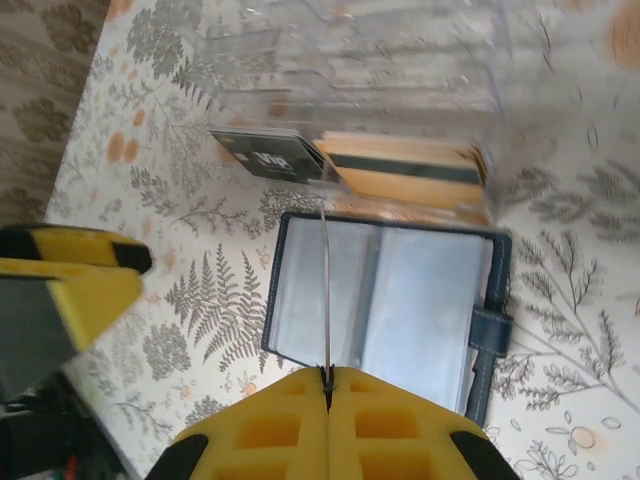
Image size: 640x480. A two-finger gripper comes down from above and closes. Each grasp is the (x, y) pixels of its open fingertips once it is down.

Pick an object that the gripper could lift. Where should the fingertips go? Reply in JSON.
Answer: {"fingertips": [[311, 199], [363, 124]]}

